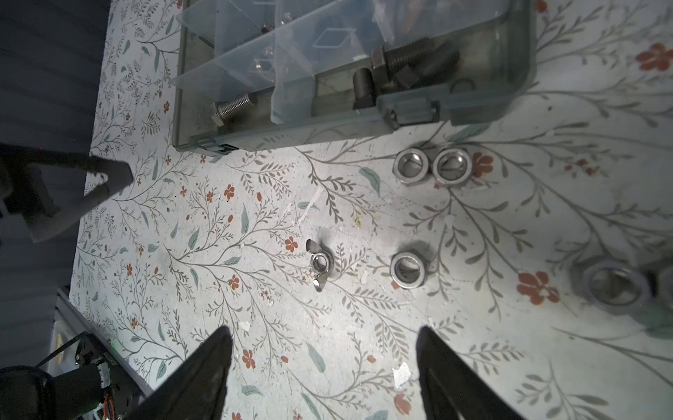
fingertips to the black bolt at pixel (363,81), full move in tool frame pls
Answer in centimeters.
right by 3.3 centimeters / up by 8.6 centimeters / forward by 14.0 centimeters
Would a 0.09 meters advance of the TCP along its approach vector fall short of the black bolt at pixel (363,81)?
yes
